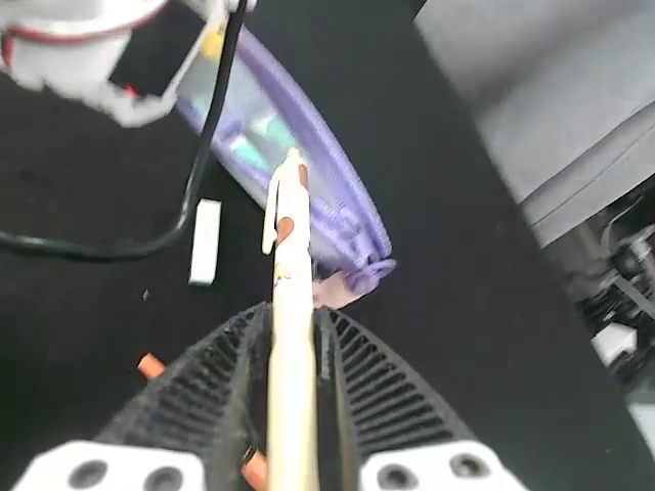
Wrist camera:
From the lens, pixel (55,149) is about 33 centimetres away.
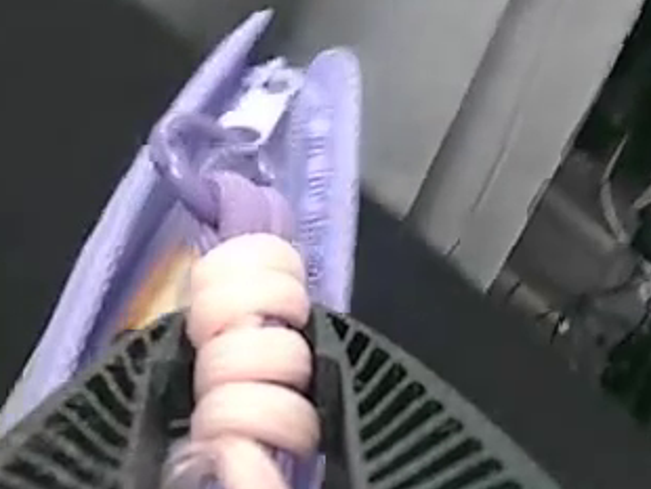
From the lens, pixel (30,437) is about 11 centimetres away.
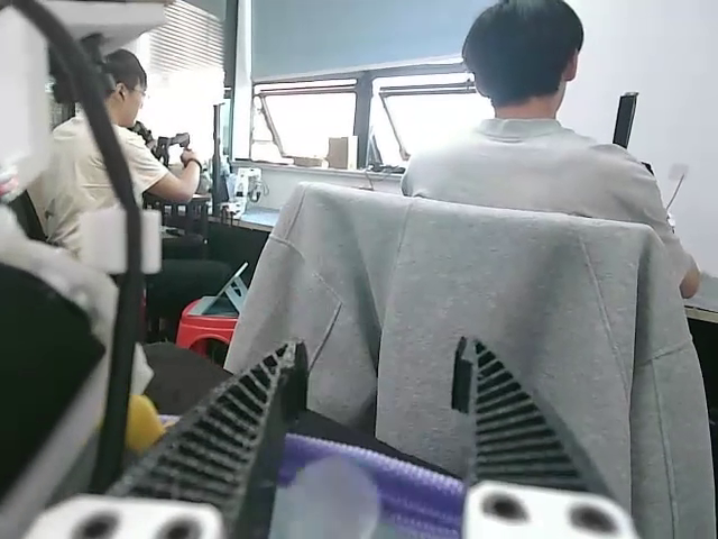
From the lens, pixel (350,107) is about 241 centimetres away.
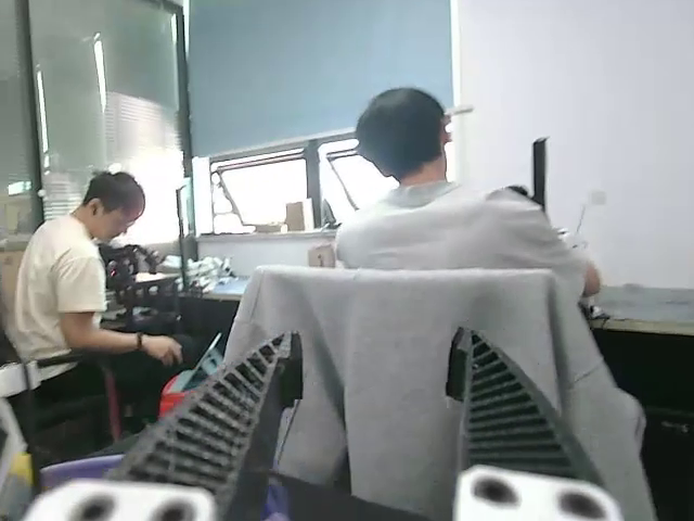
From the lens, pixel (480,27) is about 203 centimetres away.
